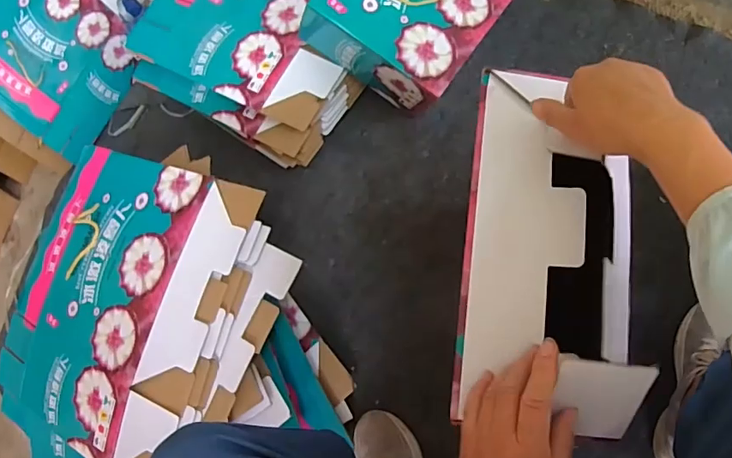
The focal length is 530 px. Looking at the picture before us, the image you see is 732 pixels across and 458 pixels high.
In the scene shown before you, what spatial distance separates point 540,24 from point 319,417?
80.5cm

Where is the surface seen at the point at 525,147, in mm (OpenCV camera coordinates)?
(137, -72, 441)

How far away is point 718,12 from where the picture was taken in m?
0.770

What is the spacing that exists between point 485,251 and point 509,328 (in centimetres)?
6.7

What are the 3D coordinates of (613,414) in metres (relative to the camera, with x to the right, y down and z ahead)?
(0.176, 0.135, 0.336)

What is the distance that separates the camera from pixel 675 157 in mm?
268

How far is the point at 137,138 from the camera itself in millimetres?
1143

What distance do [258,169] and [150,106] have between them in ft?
1.299

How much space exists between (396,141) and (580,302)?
0.573 m

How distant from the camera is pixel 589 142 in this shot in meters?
0.334

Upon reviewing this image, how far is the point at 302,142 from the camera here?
91.0 cm

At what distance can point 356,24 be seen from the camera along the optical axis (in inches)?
30.33

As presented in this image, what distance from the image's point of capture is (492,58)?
94.5cm

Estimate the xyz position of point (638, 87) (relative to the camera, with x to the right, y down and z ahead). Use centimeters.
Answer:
(17.1, -9.6, 30.1)

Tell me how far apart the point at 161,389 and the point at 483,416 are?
0.484 metres

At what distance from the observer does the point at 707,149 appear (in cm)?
26.2

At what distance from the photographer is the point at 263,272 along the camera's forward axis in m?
0.694
